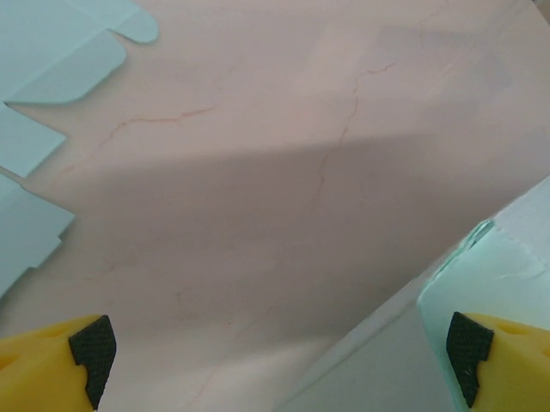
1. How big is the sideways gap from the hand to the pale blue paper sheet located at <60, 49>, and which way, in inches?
6.4 in left.
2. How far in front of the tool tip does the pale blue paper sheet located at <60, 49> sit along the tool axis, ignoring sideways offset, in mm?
203 mm.
